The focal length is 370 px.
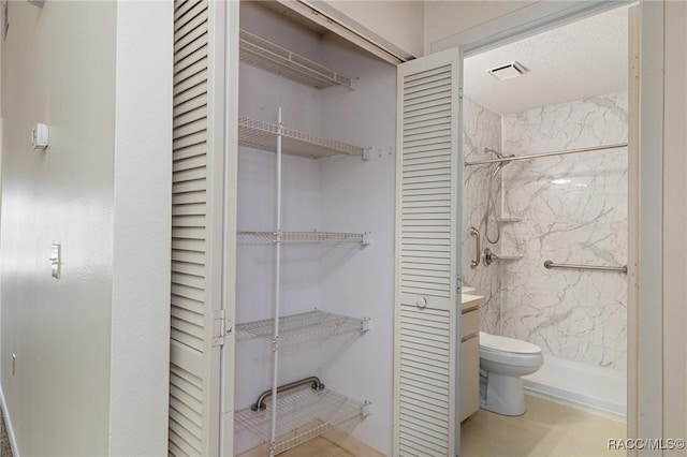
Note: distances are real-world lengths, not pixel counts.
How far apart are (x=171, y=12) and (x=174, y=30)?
0.18 ft

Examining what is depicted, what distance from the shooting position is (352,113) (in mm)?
2176

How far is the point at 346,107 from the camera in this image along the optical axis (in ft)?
7.25

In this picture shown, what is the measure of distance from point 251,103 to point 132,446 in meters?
1.64

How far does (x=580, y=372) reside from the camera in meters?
3.11

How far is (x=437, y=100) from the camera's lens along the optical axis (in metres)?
1.80

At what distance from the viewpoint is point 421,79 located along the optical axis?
1850 mm

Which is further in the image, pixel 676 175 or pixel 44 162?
pixel 44 162

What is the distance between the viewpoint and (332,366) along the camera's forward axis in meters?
2.26

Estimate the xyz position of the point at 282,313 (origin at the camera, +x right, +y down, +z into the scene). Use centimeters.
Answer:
(-35, 49, 215)

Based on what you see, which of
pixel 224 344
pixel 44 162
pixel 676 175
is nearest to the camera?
pixel 676 175

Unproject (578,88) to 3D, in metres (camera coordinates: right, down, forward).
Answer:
(1.87, -1.12, 2.99)

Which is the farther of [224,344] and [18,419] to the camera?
[18,419]

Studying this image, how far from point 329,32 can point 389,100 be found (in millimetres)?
689

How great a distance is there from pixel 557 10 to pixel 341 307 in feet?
5.72

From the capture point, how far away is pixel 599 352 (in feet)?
10.3

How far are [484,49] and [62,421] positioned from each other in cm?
223

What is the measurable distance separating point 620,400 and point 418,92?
8.44 ft

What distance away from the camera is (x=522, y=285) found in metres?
3.58

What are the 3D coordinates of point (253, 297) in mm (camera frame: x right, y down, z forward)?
(-486, 375, 2025)

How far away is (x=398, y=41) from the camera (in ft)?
5.86

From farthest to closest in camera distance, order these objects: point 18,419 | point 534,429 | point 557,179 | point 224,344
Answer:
1. point 557,179
2. point 534,429
3. point 18,419
4. point 224,344

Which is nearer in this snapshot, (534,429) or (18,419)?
(18,419)
